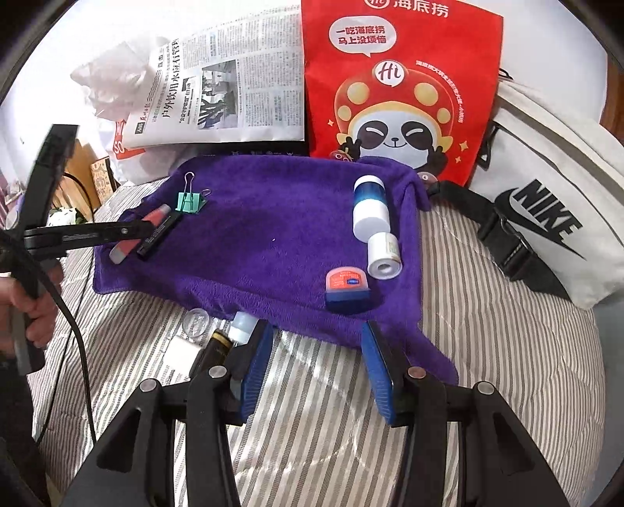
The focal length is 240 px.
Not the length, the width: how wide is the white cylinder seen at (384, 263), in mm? It measures about 27 millimetres.
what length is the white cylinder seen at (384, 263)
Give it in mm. 41 millimetres or so.
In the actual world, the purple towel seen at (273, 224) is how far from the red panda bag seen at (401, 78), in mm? roughly 225 millimetres
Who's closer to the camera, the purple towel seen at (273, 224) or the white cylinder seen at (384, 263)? Should be the white cylinder.
